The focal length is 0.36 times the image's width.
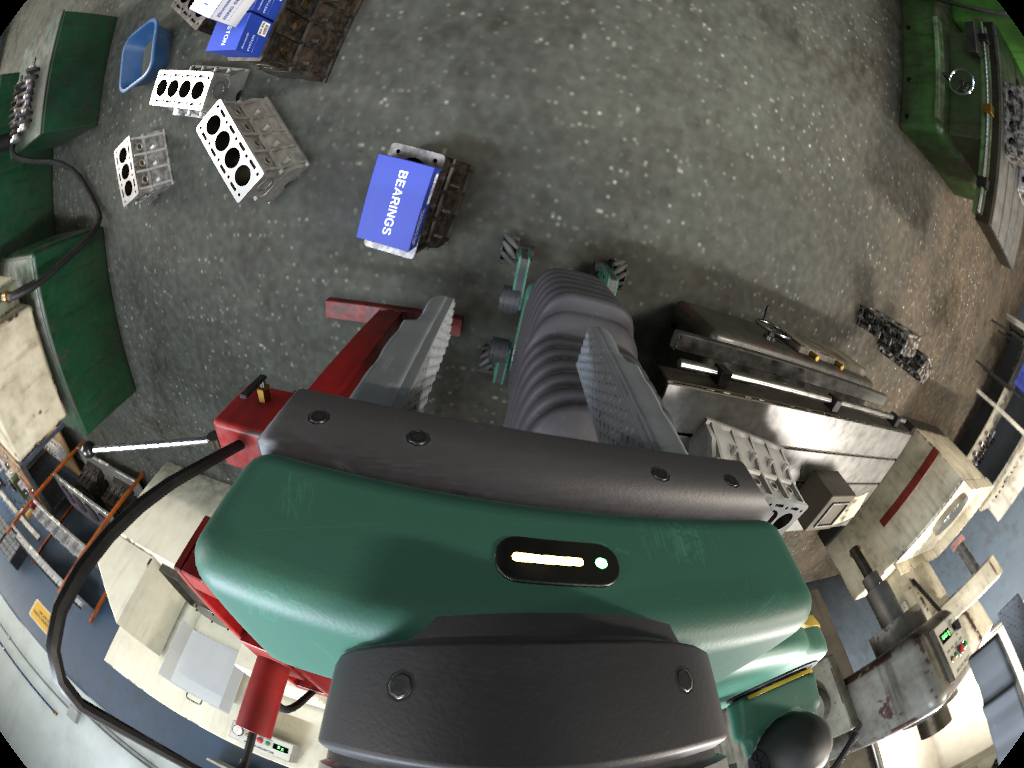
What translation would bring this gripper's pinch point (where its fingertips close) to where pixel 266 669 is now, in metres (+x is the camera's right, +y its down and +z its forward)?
(-0.569, 0.684, 0.362)

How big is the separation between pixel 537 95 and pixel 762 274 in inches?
47.38

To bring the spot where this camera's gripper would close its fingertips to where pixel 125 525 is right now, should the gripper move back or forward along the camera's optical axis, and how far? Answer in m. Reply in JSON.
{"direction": "forward", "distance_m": 0.078}

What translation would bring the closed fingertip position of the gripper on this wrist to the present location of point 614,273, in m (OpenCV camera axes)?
(0.357, -0.362, 1.053)

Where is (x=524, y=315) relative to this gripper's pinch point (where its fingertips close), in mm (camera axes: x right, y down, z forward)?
(35, -180, 922)

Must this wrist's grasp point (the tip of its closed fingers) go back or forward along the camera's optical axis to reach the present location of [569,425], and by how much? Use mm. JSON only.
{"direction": "forward", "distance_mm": 374}

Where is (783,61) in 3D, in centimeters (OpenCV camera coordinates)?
(115.2, -136.8, 84.4)

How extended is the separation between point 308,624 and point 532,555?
0.03 m

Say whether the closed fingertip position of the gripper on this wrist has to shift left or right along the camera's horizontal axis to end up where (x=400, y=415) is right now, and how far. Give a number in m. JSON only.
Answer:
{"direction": "left", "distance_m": 0.026}

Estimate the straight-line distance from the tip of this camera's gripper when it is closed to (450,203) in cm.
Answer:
116.6

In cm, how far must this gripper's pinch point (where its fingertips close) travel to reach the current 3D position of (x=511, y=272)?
128.9

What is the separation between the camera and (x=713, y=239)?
1.30 meters

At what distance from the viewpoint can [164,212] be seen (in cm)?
116.5

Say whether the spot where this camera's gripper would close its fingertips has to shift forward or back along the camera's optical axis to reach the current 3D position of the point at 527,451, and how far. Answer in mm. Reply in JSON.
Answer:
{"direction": "back", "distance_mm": 112}

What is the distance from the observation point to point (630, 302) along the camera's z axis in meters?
1.46

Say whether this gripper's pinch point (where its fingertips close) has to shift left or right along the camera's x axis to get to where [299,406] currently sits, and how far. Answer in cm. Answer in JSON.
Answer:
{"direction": "left", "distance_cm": 4.6}

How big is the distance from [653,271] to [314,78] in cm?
154.5

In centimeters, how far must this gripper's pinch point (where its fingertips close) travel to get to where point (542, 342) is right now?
59.2

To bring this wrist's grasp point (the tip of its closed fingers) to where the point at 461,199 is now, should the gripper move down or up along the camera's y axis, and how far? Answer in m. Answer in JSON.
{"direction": "up", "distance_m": 0.652}

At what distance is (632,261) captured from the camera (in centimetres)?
137.1
